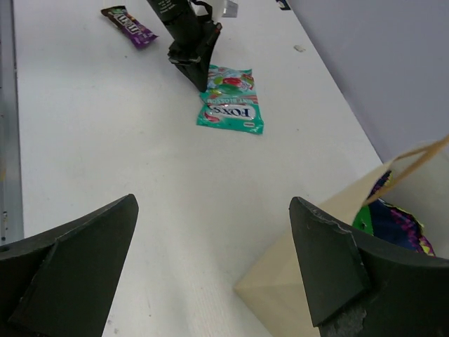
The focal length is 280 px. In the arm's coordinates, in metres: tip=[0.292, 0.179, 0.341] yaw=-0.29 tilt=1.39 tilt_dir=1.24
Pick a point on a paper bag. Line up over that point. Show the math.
Paper bag: at (280, 281)
Spot straight below the gripper: (173, 278)
Offset right in the image ≈ 0.101 m
Offset up in the image ≈ -0.020 m
Image right, in the arm's axes = (cos(yaw), sin(yaw)) = (cos(-0.29), sin(-0.29)) = (0.958, -0.286)
Image up, in the arm's axes = (-sin(yaw), cos(yaw)) = (0.286, 0.958)
Move = offset right * image right + offset up * image up = 0.101 * (0.958, -0.286) + (-0.020) * (0.286, 0.958) = (0.091, -0.048) m
Target = tip + move = (0.292, 0.179) + (0.091, -0.048) = (0.383, 0.131) m
Length of the move = sqrt(0.091^2 + (-0.048)^2) = 0.103 m
Lined up before the move (within 0.02 m)? 0.103 >= 0.02, so no
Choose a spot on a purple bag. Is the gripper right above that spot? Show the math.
Purple bag: at (396, 225)
Spot straight below the gripper: (173, 278)
Offset right in the image ≈ 0.238 m
Offset up in the image ≈ 0.042 m
Image right, in the arm's axes = (cos(yaw), sin(yaw)) = (cos(-0.29), sin(-0.29)) = (0.958, -0.286)
Image up, in the arm's axes = (-sin(yaw), cos(yaw)) = (0.286, 0.958)
Move = offset right * image right + offset up * image up = 0.238 * (0.958, -0.286) + 0.042 * (0.286, 0.958) = (0.240, -0.028) m
Target = tip + move = (0.292, 0.179) + (0.240, -0.028) = (0.532, 0.151) m
Length of the move = sqrt(0.240^2 + (-0.028)^2) = 0.242 m
Lined up (within 0.02 m)? 0.242 >= 0.02, so no
